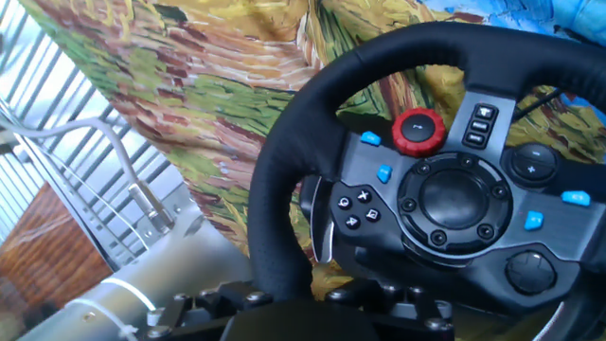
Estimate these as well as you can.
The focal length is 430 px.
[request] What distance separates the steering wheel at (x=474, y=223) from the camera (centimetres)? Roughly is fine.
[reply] around 26 centimetres
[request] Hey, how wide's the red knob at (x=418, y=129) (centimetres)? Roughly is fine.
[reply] around 3 centimetres
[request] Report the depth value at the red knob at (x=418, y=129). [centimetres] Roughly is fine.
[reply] around 29 centimetres
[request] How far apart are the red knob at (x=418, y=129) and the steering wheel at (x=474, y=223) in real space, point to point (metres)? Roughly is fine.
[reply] around 0.07 metres
